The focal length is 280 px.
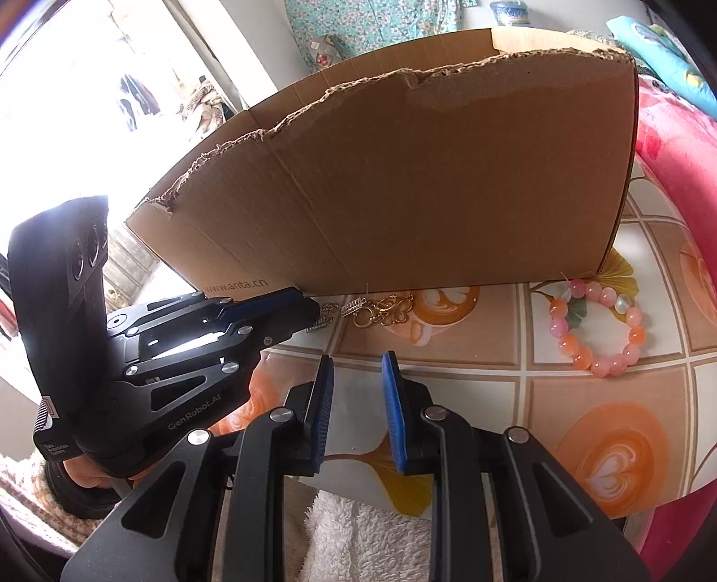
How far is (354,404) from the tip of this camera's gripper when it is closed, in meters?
0.016

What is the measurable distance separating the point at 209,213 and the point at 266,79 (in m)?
1.843

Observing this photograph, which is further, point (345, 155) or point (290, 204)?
point (290, 204)

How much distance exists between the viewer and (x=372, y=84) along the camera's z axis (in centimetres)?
6.3

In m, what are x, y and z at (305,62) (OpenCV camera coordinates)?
(-0.382, -1.783, 1.515)

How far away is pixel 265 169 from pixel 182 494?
0.111 meters

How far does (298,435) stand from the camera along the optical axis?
7.4 cm

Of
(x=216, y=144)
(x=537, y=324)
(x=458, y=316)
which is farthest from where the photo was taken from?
(x=216, y=144)

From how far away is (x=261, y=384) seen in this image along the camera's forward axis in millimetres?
155

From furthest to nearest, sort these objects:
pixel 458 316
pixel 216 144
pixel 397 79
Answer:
1. pixel 216 144
2. pixel 458 316
3. pixel 397 79

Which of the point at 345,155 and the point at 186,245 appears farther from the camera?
the point at 186,245

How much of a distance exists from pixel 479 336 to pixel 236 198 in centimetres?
13.0

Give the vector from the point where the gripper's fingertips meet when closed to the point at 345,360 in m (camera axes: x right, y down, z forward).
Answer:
(-0.006, -0.003, 0.013)

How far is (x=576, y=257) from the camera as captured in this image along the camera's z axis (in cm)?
9.8

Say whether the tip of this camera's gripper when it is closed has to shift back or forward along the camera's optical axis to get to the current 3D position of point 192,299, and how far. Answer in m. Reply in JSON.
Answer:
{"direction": "forward", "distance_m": 0.022}

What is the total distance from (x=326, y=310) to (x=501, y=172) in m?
0.123

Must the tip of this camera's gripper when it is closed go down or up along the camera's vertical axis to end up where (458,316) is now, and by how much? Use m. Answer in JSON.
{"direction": "up", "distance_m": 0.026}

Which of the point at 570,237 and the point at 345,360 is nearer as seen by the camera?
the point at 570,237

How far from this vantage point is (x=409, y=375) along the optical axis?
123 millimetres

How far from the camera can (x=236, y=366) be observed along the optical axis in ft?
0.337

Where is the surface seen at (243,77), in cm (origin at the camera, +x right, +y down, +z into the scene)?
(-74.0, -144.6, 127.9)

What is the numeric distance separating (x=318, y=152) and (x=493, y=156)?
0.198 feet

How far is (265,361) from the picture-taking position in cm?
16.4

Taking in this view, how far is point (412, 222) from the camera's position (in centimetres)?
10.8

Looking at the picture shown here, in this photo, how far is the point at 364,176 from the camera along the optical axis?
0.094 metres

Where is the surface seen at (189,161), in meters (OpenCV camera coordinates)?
(-0.155, -0.125, 0.201)

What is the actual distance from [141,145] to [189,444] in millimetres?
2859
